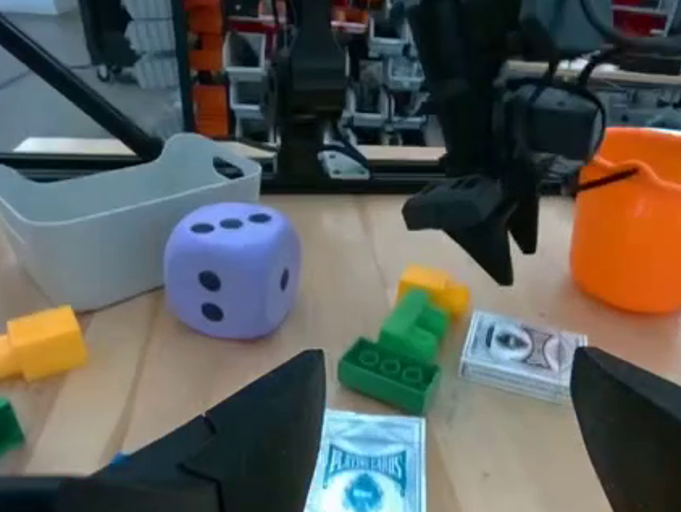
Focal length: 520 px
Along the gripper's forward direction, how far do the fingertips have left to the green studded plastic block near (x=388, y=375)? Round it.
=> Approximately 21 centimetres.
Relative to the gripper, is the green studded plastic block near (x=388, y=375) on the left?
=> Yes.
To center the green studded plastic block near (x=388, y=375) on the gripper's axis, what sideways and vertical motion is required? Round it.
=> Left 2 centimetres, down 13 centimetres.
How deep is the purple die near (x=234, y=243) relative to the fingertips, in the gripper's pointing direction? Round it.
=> Approximately 25 centimetres.
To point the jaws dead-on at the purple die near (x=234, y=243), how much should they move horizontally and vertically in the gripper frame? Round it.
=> Left 12 centimetres, down 5 centimetres.
